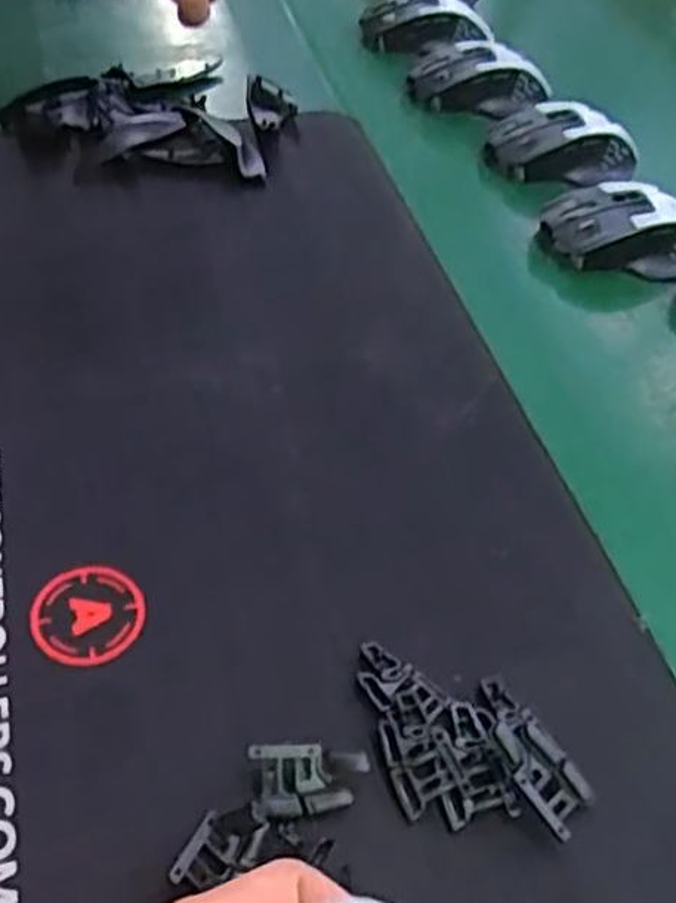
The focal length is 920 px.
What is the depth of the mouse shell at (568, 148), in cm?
67.3
